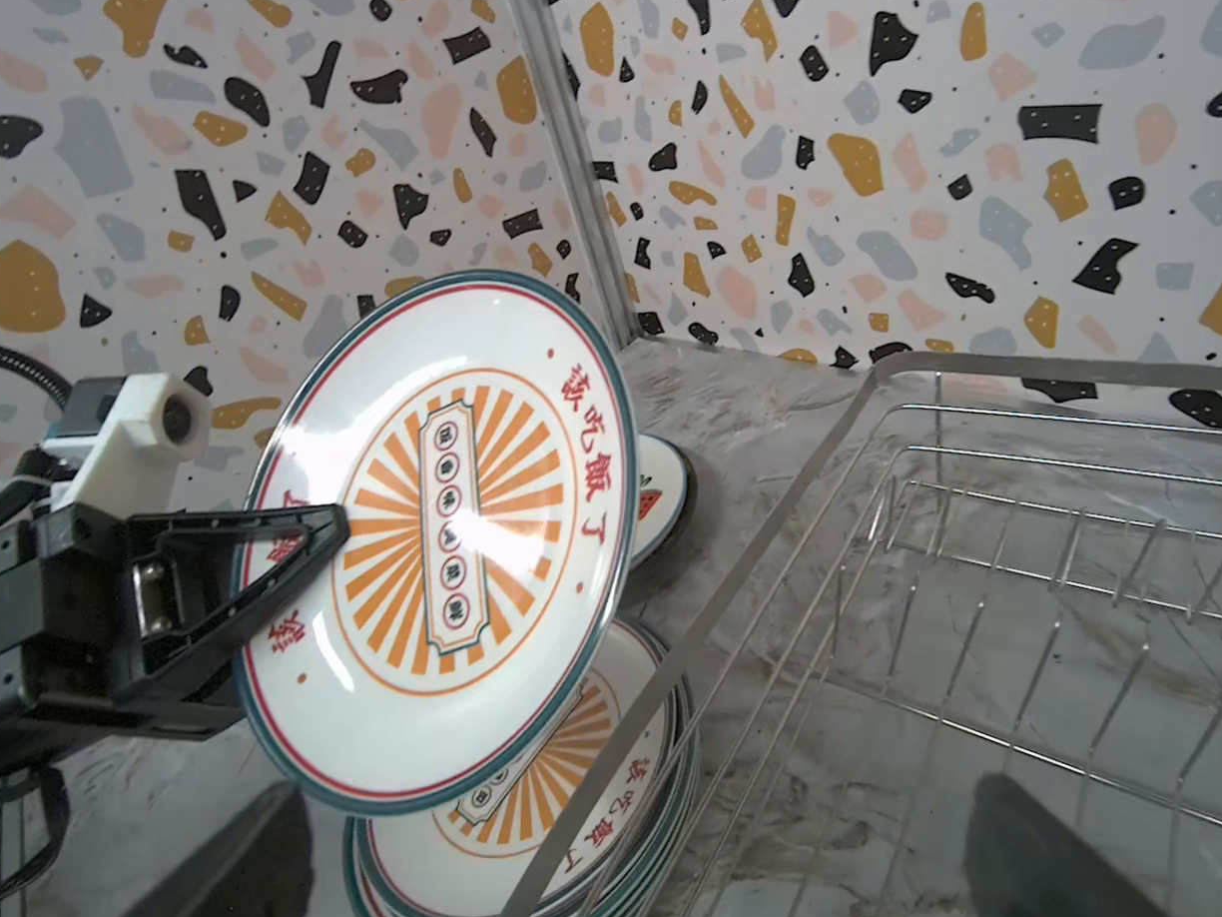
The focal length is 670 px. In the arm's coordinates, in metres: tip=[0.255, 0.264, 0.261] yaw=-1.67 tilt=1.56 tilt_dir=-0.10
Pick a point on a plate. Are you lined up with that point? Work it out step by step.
Plate: at (452, 424)
Spot straight below the gripper: below the image
Error right in the image ≈ -0.074 m
Error up in the image ≈ 0.172 m
Image right, in the arm's axes = (cos(yaw), sin(yaw)) = (cos(-1.67), sin(-1.67)) = (-0.099, -0.995)
Image up, in the arm's axes = (-sin(yaw), cos(yaw)) = (0.995, -0.099)
Move = error right × image right + error up × image up = -0.074 × (-0.099, -0.995) + 0.172 × (0.995, -0.099) = (0.178, 0.057) m
Goal = tip + move = (0.255, 0.264) + (0.178, 0.057) = (0.433, 0.321) m
Distance to move = √(0.178² + 0.057²) = 0.187 m
Lined up (within 0.02 m)? 0.187 ≥ 0.02, so no
